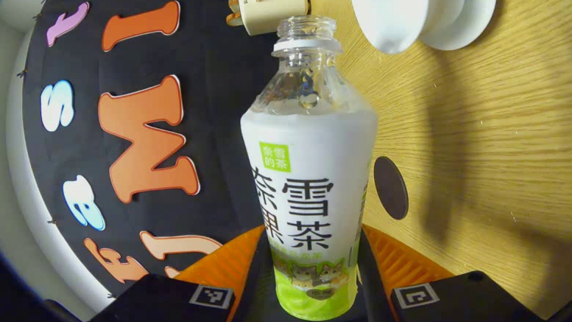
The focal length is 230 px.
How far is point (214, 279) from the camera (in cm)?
7.8
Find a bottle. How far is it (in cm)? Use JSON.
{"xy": [309, 119], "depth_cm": 7.7}
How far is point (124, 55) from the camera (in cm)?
50.5
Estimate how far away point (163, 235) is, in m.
0.492
